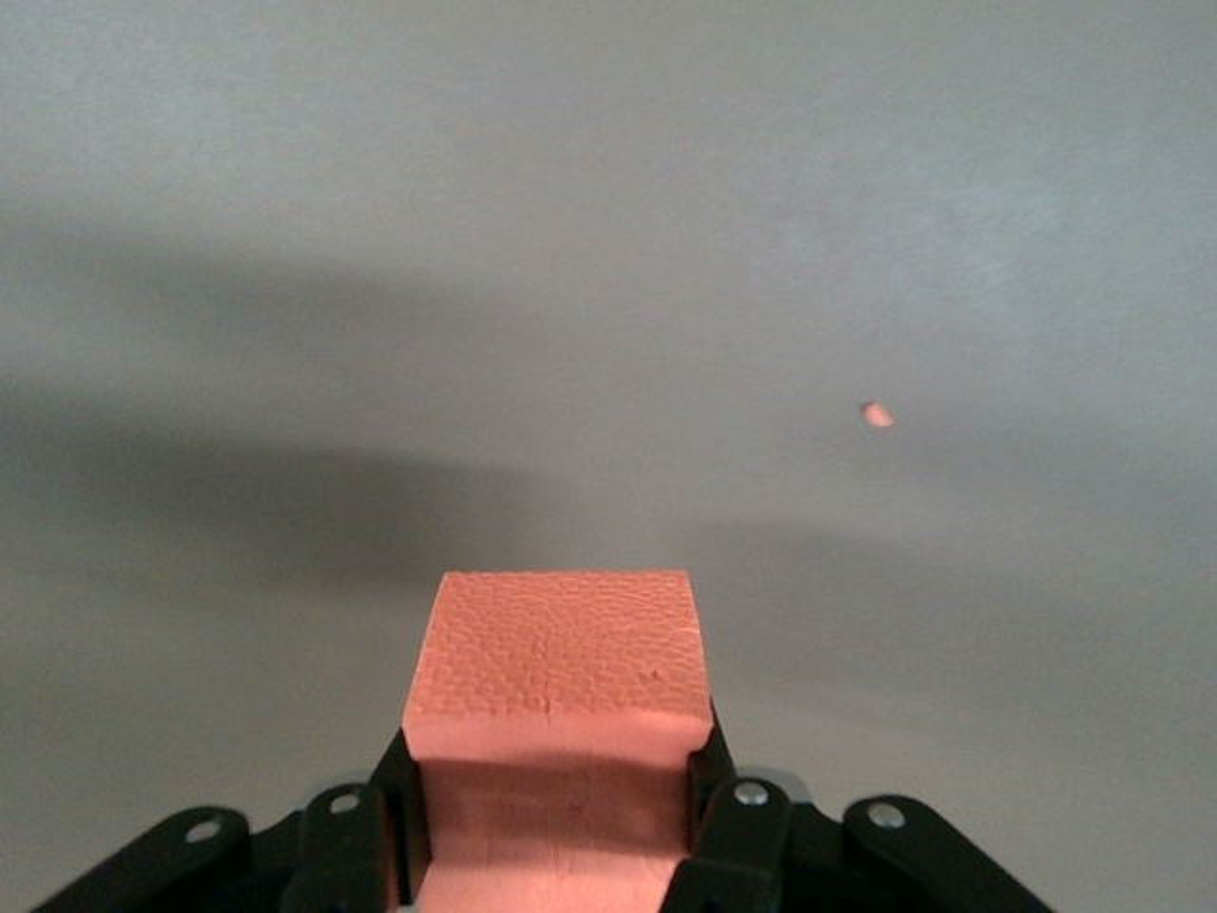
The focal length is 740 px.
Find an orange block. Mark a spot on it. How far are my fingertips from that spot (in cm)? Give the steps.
Where the fingertips would meet: pixel (564, 727), depth ≈ 16.4 cm
Orange block: pixel (556, 721), depth ≈ 13.0 cm
Ahead = object depth − fingertip depth = 13.0 − 16.4 = -3.4 cm
Right of the fingertips ≈ 0.1 cm
Down from the fingertips ≈ -1.3 cm
Straight-line distance = √(ahead² + right² + down²) = √((-3.4)² + 0.1² + (-1.3)²) = 3.6 cm
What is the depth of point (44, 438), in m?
0.32
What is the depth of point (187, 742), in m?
0.36
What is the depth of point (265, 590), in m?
0.34
